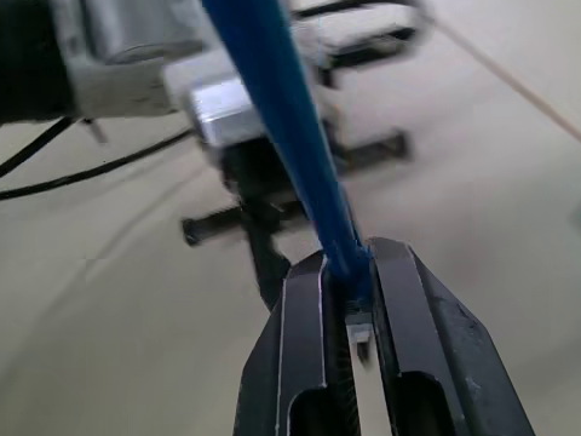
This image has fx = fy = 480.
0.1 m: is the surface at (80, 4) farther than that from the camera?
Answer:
Yes
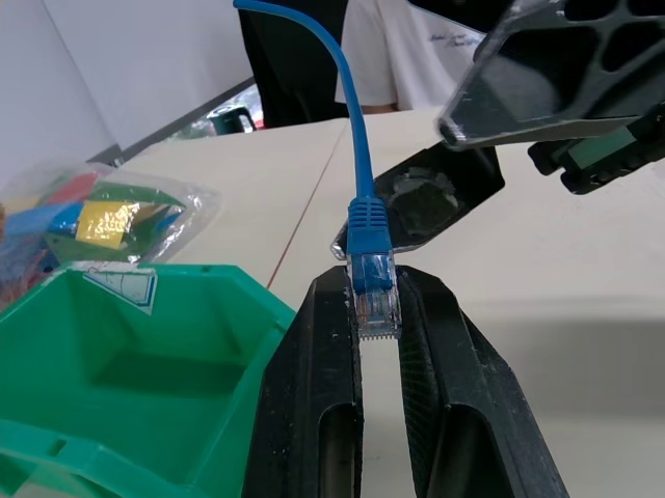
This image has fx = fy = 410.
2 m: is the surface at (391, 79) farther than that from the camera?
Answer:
No
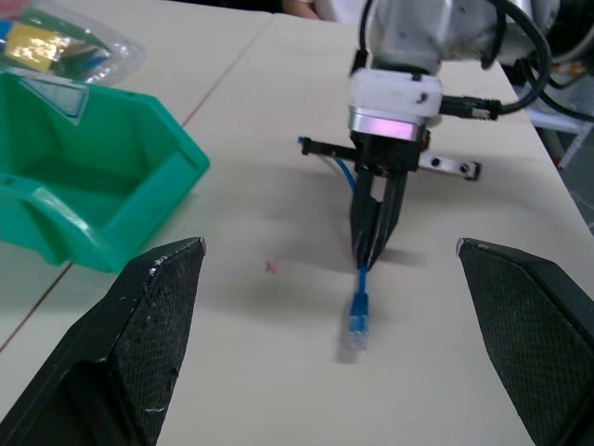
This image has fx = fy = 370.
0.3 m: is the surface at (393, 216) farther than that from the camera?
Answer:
No
